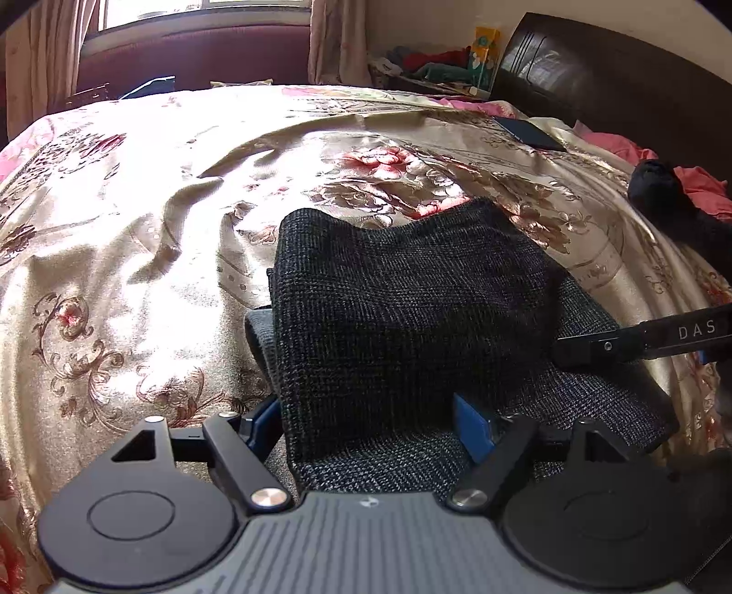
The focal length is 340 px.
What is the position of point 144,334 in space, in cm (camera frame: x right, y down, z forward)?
(-12.7, 1.0, 16.3)

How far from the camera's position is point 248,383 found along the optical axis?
162 millimetres

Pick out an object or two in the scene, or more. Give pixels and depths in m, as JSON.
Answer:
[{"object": "pants", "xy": [412, 320], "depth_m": 0.162}]

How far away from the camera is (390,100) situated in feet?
2.54

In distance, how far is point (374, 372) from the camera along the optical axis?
0.475 ft

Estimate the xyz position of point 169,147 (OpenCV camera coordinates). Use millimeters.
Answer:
(-286, -245, 386)

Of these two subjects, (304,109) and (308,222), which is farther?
(304,109)

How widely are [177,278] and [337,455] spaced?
0.16 metres

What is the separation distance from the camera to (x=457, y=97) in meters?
1.14

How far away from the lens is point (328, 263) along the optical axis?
6.86 inches

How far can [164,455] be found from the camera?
0.07 m

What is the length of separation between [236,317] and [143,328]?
0.06 meters

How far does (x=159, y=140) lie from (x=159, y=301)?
1.293 ft

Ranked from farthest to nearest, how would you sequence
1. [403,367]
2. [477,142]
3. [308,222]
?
[477,142], [308,222], [403,367]

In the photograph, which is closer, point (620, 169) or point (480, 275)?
point (480, 275)

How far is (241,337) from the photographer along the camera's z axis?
184 mm

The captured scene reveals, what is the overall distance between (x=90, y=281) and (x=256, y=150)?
0.964ft

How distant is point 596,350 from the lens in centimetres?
15.7
